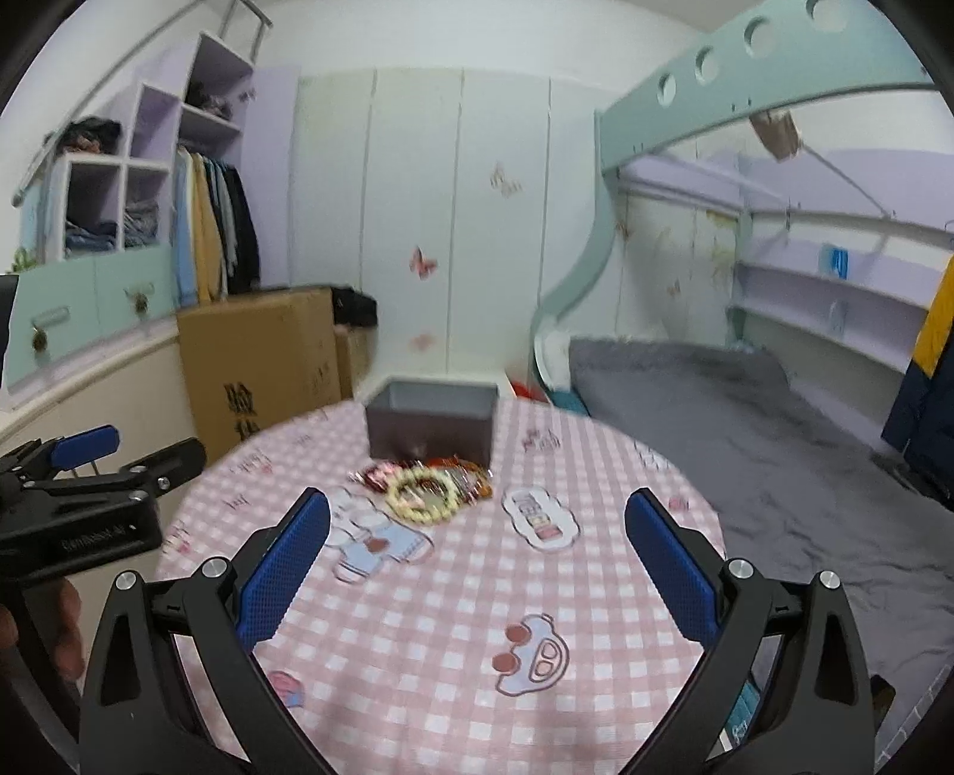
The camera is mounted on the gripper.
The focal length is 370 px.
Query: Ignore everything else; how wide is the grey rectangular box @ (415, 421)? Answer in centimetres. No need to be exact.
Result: 14 centimetres
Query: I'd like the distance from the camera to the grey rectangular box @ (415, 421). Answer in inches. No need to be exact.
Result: 15 inches
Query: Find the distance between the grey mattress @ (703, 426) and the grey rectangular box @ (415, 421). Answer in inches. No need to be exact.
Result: 35 inches
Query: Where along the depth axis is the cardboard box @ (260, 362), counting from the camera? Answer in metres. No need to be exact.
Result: 0.89 metres
